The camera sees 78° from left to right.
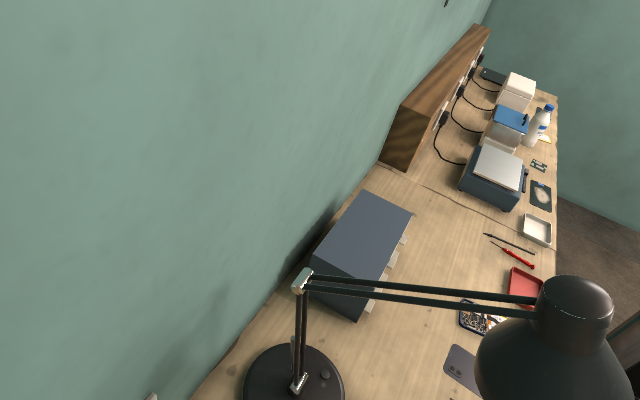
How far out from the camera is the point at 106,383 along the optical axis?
358 millimetres

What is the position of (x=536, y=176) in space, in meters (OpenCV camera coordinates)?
(0.770, -0.084, 1.397)

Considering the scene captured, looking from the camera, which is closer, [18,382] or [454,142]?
[18,382]

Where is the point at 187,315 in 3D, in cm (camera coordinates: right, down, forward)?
(-15.3, 13.3, 45.3)

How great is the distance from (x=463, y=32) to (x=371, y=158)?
108.9cm

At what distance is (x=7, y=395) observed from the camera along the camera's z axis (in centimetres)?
25.0

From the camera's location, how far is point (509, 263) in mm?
1016

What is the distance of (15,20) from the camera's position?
0.155 m

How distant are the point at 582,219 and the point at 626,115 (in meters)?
0.735

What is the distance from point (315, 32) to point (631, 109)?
286.6 cm

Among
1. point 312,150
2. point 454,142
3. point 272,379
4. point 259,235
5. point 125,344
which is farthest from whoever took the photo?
point 454,142

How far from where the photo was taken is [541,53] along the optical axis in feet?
8.286

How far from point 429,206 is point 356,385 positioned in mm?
587

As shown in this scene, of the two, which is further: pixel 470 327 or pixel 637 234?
pixel 637 234

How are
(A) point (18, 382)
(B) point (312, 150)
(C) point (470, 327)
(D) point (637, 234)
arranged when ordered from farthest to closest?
(D) point (637, 234) → (C) point (470, 327) → (B) point (312, 150) → (A) point (18, 382)

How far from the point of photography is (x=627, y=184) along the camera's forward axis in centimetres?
268.7

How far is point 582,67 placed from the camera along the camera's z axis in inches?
97.06

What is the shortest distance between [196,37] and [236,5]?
4.3 centimetres

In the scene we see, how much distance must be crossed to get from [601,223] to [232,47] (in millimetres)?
3250

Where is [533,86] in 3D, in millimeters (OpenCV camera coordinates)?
(985, -524, 1812)

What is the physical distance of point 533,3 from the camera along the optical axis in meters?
2.412

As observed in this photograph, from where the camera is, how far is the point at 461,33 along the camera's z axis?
1.763 m

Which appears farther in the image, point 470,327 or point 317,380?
point 470,327
